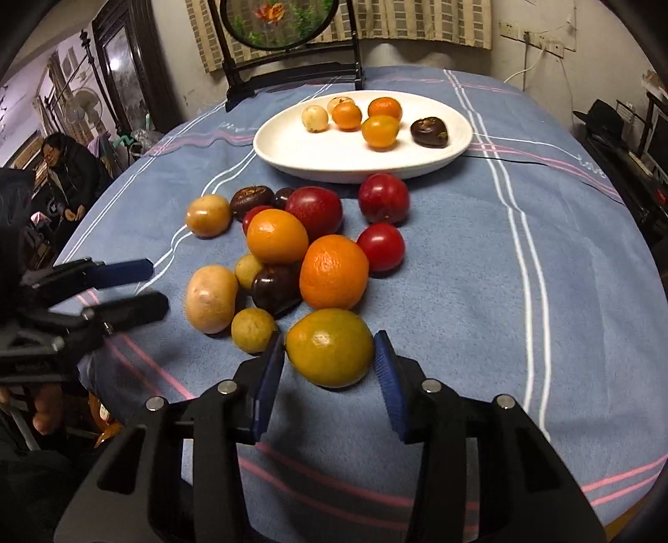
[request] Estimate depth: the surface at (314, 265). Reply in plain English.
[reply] Somewhere near 13.3 cm.
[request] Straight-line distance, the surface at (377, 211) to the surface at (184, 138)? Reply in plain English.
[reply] Roughly 49.2 cm in a straight line.
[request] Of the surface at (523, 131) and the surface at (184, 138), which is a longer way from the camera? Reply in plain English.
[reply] Farther: the surface at (184, 138)
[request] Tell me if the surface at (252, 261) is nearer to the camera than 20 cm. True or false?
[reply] True
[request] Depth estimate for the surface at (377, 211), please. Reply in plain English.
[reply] 17.8 cm from the camera.
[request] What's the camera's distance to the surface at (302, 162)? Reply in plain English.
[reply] About 26.1 cm from the camera.
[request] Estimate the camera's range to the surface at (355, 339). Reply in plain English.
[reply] Roughly 10.7 cm.
